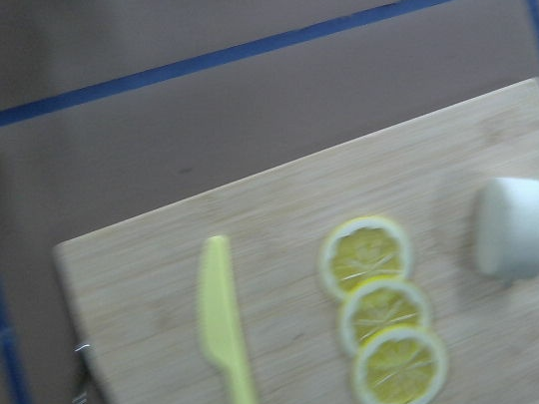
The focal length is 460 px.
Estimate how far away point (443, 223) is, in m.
0.309
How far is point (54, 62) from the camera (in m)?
0.308
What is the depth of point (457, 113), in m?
0.312
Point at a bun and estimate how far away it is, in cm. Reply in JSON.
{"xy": [516, 226], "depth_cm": 27.2}
